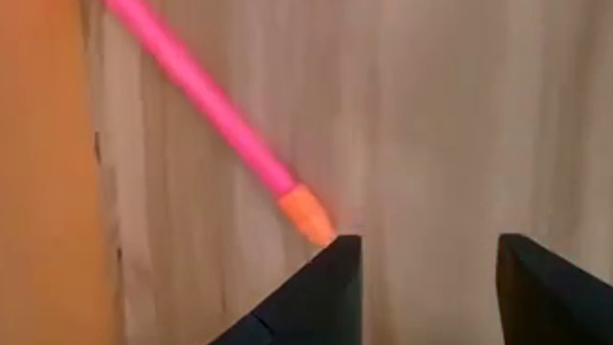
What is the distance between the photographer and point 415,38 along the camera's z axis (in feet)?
0.627

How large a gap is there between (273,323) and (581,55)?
0.150 meters

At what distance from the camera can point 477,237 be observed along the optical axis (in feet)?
0.664

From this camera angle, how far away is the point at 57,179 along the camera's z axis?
0.695 ft

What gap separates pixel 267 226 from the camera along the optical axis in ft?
0.715

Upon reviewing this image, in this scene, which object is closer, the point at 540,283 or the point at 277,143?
the point at 540,283

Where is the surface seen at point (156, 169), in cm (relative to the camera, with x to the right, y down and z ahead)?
(-5.1, -0.1, 22.1)

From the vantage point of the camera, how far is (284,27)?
0.199 m

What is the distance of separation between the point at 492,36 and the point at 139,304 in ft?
0.519

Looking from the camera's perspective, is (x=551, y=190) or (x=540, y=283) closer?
(x=540, y=283)

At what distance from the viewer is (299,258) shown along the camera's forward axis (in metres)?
0.218

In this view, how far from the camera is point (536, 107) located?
7.40 inches

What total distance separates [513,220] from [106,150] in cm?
14.2

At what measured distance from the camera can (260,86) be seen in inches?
8.11

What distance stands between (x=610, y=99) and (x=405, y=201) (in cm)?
7.3

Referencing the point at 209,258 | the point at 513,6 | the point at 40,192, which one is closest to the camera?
the point at 513,6

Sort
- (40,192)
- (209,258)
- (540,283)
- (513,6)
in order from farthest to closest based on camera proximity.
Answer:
1. (209,258)
2. (40,192)
3. (513,6)
4. (540,283)

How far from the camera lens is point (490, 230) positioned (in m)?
0.201

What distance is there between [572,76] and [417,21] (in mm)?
52

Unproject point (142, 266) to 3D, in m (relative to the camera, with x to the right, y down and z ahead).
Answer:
(-0.058, 0.034, 0.232)

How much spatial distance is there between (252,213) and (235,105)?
0.124 feet

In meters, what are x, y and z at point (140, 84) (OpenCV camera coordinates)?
(-0.055, -0.030, 0.215)
